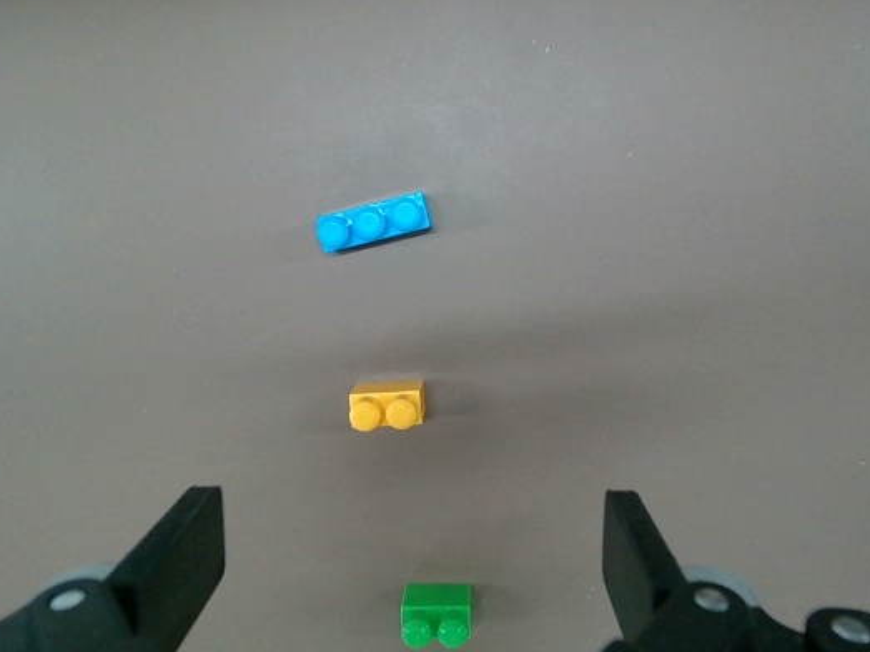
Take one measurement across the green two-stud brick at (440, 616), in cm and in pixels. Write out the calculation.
True span ≈ 6.1 cm
Edges: (401, 616), (469, 616)
Span in pixels = 469 - 401 = 68 px
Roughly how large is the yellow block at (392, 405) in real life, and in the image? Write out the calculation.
True span ≈ 6.3 cm
Edges: (349, 408), (422, 404)
Span in pixels = sqrt((422 - 349)^2 + (408 - 404)^2) = 73 px
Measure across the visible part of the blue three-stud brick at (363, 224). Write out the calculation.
True span ≈ 9.5 cm
Edges: (316, 236), (426, 210)
Span in pixels = sqrt((426 - 316)^2 + (236 - 210)^2) = 113 px
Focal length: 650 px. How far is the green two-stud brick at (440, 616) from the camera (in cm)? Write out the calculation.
Distance from the camera = focal length * true span / span in pixels = 650 * 6.1 / 68 = 58.3 cm
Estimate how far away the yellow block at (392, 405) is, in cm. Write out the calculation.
Distance from the camera = focal length * true span / span in pixels = 650 * 6.3 / 73 = 56.1 cm
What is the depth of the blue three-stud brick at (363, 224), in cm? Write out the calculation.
Distance from the camera = focal length * true span / span in pixels = 650 * 9.5 / 113 = 54.6 cm
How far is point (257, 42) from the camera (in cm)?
57.4
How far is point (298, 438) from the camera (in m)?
0.61
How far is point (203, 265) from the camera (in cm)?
59.4
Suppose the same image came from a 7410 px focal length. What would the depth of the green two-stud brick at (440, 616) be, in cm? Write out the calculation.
Distance from the camera = focal length * true span / span in pixels = 7410 * 6.1 / 68 = 664.7 cm
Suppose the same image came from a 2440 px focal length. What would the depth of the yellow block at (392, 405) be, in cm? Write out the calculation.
Distance from the camera = focal length * true span / span in pixels = 2440 * 6.3 / 73 = 210.6 cm
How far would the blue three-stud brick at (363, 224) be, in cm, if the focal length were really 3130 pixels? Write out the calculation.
Distance from the camera = focal length * true span / span in pixels = 3130 * 9.5 / 113 = 263.1 cm
